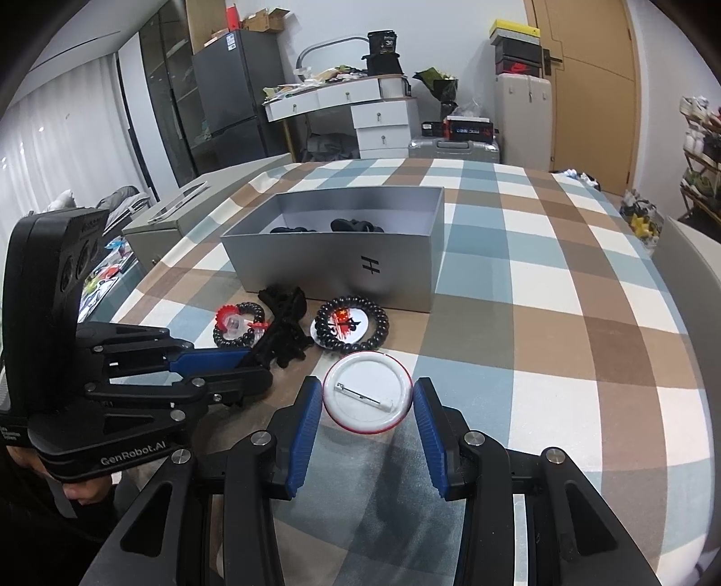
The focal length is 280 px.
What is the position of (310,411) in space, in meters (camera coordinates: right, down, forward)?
(-0.018, 0.041, 0.091)

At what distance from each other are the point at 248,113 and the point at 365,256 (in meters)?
2.041

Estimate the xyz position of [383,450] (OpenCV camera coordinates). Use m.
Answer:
(0.012, 0.084, 0.131)

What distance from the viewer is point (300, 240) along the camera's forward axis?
0.199 m

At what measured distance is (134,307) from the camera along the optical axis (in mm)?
298

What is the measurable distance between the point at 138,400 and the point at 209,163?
102.45 inches

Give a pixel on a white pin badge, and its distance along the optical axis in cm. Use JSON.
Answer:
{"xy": [366, 392], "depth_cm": 12.3}

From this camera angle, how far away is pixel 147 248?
53.9 centimetres

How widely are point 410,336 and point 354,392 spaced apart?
0.079 m

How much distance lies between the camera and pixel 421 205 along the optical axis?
248mm

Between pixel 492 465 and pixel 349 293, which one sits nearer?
pixel 492 465

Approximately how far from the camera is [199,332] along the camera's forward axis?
0.231 m

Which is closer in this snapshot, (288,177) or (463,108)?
(288,177)

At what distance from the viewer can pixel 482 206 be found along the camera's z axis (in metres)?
0.334

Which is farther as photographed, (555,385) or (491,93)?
(491,93)

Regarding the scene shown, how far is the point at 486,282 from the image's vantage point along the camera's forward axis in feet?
0.721

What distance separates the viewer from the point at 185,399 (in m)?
0.106

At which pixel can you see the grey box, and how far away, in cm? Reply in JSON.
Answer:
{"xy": [343, 271], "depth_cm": 20.4}

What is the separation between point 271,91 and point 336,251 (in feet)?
6.904
